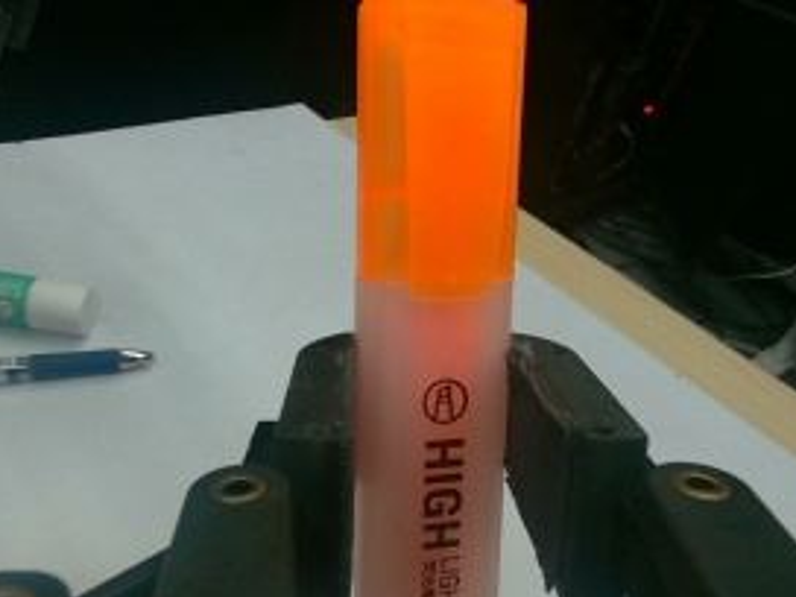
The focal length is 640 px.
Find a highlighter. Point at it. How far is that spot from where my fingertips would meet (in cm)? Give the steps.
Where the fingertips would meet: at (423, 386), depth ≈ 11.2 cm
Highlighter: at (440, 48), depth ≈ 7.5 cm
Forward = object depth - fingertip depth = 7.5 - 11.2 = -3.7 cm
Right of the fingertips ≈ -0.1 cm
Down from the fingertips ≈ -4.2 cm
Straight-line distance = √(forward² + right² + down²) = √((-3.7)² + (-0.1)² + (-4.2)²) = 5.6 cm
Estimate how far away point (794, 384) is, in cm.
147.0
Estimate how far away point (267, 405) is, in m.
0.307
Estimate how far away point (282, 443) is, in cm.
7.3
